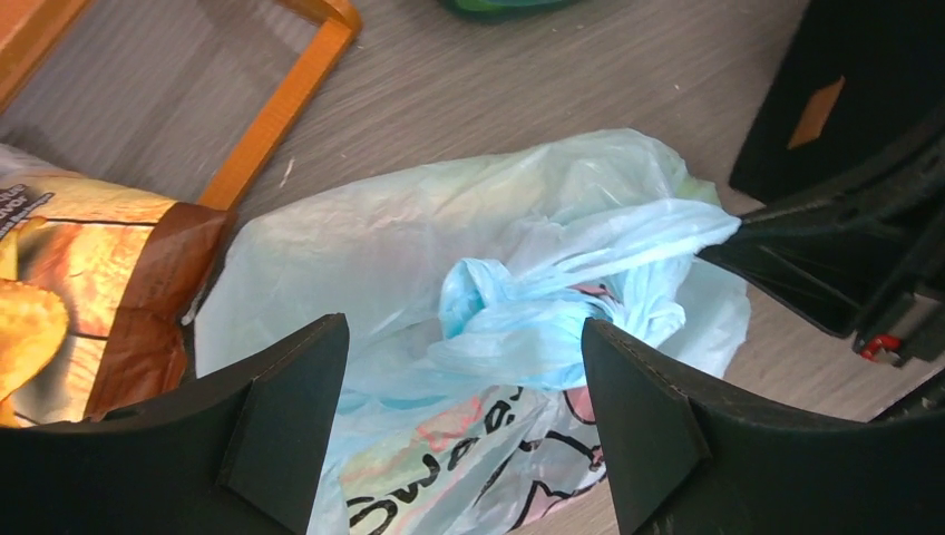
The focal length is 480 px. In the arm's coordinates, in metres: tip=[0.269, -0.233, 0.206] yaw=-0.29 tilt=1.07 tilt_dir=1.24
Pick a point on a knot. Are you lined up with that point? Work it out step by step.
Knot: at (524, 303)
Going straight down, the gripper lands at: (456, 336)
Gap right in the image: about 0.027 m
Gap up in the image: about 0.013 m
Image right, in the arm's axes = (cos(yaw), sin(yaw)) = (cos(-0.29), sin(-0.29)) = (0.958, -0.286)
Image up, in the arm's axes = (-sin(yaw), cos(yaw)) = (0.286, 0.958)
Move = gap right * image right + gap up * image up = 0.027 * (0.958, -0.286) + 0.013 * (0.286, 0.958) = (0.030, 0.005) m
Target = tip + move = (0.269, -0.233) + (0.030, 0.005) = (0.299, -0.228) m
Distance to move = sqrt(0.030^2 + 0.005^2) = 0.030 m
Lined up (within 0.02 m)? 0.030 >= 0.02, so no
